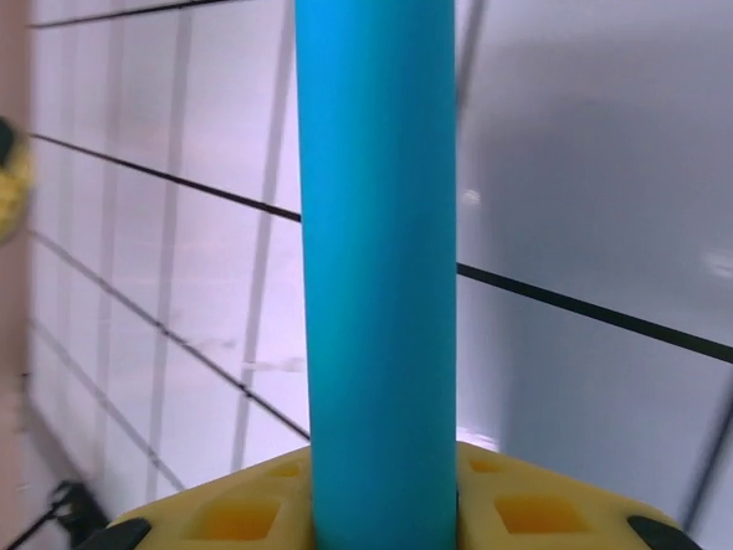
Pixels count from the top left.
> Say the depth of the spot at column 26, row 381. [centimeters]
59.5 cm.
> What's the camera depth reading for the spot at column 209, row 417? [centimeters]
29.7 cm.
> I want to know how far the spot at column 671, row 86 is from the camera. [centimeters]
12.5 cm.
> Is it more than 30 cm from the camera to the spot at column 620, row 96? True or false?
False.
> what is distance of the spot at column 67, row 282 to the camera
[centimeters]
46.1 cm.
